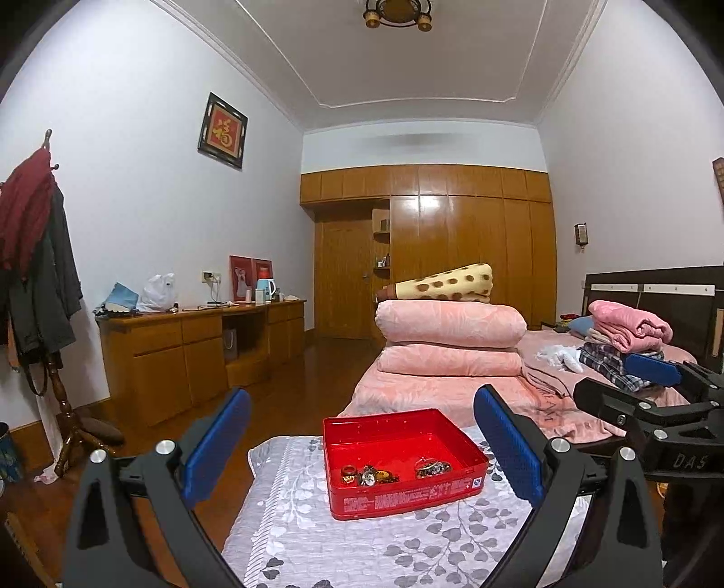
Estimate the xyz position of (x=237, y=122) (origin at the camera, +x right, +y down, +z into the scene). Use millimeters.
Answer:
(-1298, -1924, 2205)

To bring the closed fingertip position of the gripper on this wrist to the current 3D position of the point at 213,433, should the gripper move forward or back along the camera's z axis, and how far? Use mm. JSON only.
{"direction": "back", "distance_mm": 48}

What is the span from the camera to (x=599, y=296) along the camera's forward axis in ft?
6.61

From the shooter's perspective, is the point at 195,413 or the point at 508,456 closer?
the point at 508,456

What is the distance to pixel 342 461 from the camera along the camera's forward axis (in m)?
0.47

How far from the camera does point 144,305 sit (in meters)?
1.28

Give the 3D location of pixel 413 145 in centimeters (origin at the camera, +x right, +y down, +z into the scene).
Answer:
(71.8, -228.7, 339.4)

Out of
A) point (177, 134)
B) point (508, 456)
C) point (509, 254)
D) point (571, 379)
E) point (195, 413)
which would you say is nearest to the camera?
point (508, 456)

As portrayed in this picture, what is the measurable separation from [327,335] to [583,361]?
3.62 m

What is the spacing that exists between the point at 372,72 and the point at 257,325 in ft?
9.99

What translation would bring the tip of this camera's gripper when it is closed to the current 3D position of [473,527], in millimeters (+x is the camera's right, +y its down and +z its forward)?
(158, 276, 147)

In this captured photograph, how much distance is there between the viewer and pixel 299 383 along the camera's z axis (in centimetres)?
220.5

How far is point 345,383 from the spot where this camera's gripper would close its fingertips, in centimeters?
221.4

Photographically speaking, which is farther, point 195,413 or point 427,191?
point 427,191

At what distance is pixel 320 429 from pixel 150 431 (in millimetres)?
1024

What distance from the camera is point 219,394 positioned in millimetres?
1716

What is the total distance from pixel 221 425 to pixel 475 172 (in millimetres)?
3972

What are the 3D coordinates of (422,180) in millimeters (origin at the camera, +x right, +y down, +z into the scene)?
(801, -1696, 3379)

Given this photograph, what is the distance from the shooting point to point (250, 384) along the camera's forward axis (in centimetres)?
203.9

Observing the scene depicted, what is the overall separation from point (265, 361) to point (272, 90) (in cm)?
318.5

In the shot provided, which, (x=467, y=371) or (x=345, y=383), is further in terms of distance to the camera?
(x=345, y=383)

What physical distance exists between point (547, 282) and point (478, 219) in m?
1.26

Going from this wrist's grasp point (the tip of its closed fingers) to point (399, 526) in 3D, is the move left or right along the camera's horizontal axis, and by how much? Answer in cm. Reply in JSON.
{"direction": "right", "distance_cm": 5.3}

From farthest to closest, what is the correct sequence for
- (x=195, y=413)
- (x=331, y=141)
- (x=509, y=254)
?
(x=331, y=141) > (x=509, y=254) > (x=195, y=413)

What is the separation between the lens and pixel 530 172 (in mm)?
3034

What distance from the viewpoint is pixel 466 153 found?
324.4cm

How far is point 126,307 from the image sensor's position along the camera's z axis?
1143mm
